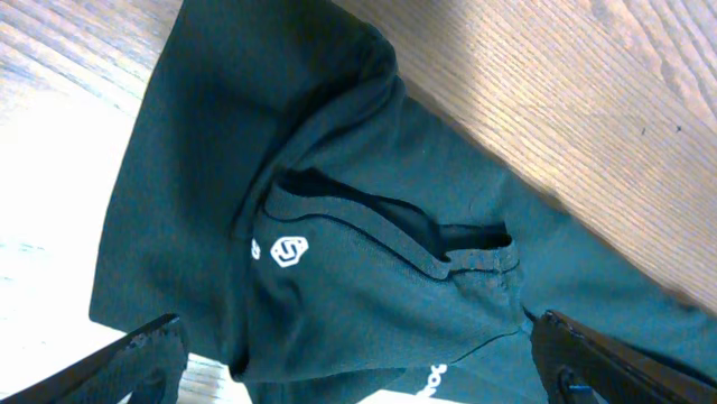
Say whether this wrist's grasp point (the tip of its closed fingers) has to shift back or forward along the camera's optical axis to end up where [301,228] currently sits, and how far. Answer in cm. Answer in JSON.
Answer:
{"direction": "forward", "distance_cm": 9.3}

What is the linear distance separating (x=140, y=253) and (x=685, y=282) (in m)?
0.423

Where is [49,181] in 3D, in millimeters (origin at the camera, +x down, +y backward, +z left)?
(-10, -157, 136)

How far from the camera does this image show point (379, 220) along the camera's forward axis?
198mm

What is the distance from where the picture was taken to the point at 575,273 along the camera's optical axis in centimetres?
26.3

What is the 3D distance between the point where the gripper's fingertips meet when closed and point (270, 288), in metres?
0.109

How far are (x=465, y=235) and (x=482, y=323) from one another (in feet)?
0.191

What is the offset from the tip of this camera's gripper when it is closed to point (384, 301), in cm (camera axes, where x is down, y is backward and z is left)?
(2.2, -11.3, -1.4)

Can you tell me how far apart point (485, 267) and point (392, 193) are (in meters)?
0.076

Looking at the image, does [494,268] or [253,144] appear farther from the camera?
[494,268]

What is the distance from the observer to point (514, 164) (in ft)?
0.764

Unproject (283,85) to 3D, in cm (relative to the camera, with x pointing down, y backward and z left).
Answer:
(-5.7, -17.7, 3.8)

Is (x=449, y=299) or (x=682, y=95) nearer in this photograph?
(x=449, y=299)

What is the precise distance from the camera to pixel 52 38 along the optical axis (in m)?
0.147

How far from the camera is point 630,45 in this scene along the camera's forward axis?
9.60 inches

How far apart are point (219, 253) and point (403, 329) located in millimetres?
113

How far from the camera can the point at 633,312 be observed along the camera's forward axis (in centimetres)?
28.9

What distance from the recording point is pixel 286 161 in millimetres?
182

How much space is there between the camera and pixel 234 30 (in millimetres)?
165

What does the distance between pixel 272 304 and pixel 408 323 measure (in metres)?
0.080

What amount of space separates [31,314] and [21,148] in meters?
0.076

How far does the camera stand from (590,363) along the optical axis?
72 millimetres

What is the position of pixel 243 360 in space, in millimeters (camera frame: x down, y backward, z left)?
(84, -193, 63)

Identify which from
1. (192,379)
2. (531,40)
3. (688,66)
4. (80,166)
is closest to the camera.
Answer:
(80,166)

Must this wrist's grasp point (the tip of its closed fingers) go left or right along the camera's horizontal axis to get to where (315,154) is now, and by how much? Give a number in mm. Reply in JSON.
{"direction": "left", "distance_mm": 23}

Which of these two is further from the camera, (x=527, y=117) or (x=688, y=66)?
(x=688, y=66)

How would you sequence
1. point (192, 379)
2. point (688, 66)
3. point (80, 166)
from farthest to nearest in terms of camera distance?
point (688, 66)
point (192, 379)
point (80, 166)
